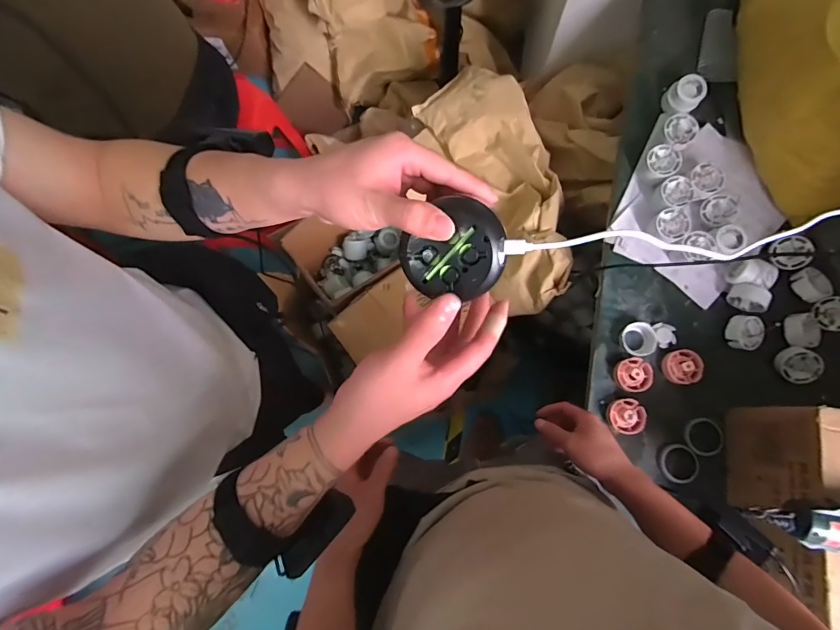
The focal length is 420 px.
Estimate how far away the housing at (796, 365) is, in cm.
67.3
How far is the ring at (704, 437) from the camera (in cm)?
68.2
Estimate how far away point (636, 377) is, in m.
0.692
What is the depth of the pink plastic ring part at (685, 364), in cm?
69.5
